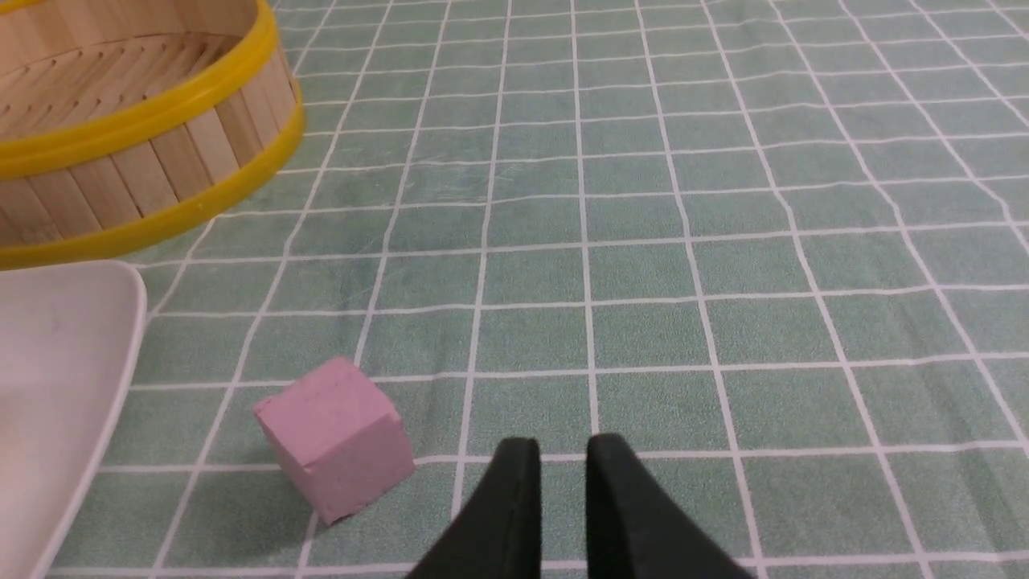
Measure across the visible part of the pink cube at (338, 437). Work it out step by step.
Actual size ≈ 4.7 cm
Opposite edges: (302, 377), (375, 498)
Size in the image = √((375 - 302)² + (498 - 377)²) = 141 px
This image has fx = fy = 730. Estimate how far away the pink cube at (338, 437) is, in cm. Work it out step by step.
Distance from the camera = focal length · actual size / size in the image = 730 · 4.7 / 141 = 24.3 cm
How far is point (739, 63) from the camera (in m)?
0.468
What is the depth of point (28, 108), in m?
0.425
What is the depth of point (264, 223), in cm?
37.6
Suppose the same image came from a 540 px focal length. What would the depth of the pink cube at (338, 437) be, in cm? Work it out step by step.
Distance from the camera = focal length · actual size / size in the image = 540 · 4.7 / 141 = 18.0 cm
